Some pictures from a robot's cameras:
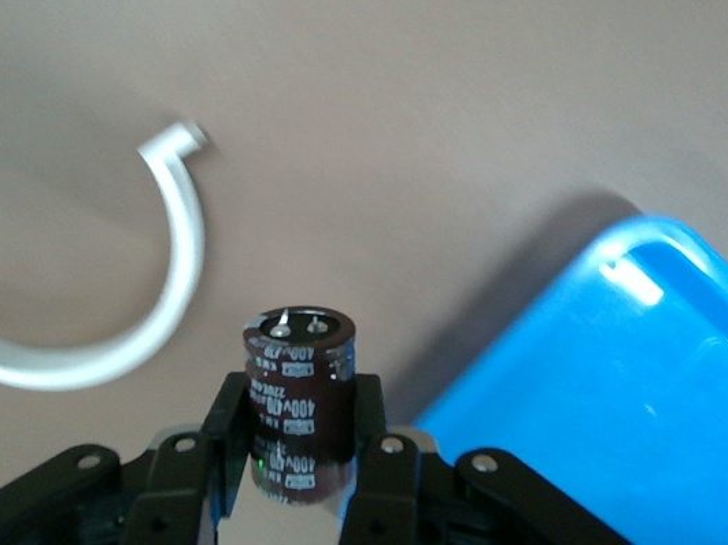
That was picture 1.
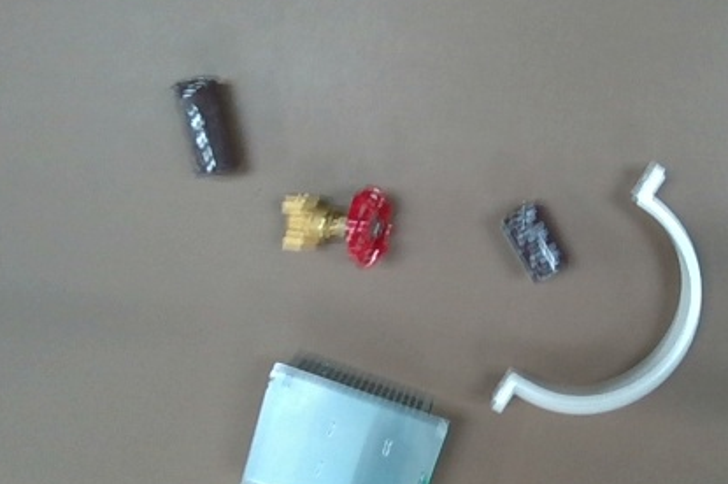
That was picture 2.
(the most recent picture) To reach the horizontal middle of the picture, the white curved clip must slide left.
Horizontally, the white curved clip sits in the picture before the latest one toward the left.
